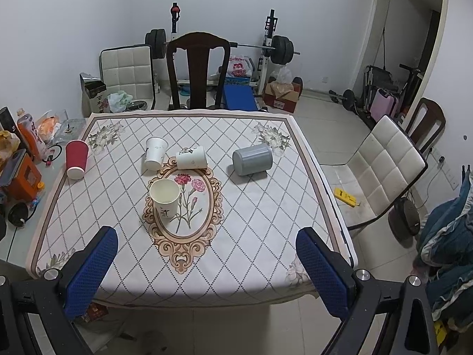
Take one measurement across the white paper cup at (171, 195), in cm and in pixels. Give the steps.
Actual span ≈ 7.3 cm
Edge pixels: (153, 203), (181, 191)
Span in the image = √((181 − 153)² + (203 − 191)²) = 30 px
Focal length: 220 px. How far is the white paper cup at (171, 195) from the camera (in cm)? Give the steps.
Distance = focal length × actual span / span in the image = 220 × 7.3 / 30 = 53.5 cm
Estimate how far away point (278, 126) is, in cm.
88.3
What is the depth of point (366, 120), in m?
2.375
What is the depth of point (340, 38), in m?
2.101
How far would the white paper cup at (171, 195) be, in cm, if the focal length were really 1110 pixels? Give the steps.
Distance = focal length × actual span / span in the image = 1110 × 7.3 / 30 = 270.1 cm
